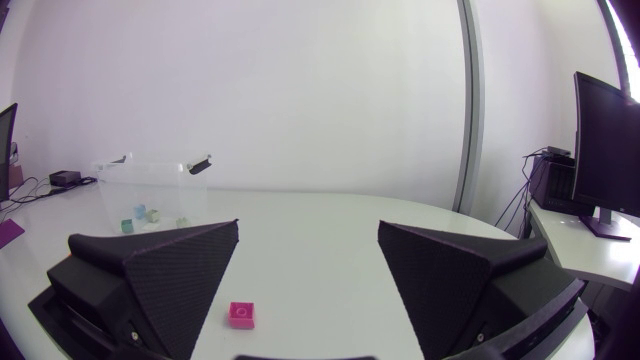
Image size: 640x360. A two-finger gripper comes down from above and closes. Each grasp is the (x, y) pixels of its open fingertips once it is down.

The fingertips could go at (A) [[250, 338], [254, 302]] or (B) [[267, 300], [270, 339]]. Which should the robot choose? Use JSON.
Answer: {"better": "A", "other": "misses"}

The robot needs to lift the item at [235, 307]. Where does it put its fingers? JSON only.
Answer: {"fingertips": [[223, 317], [263, 319]]}

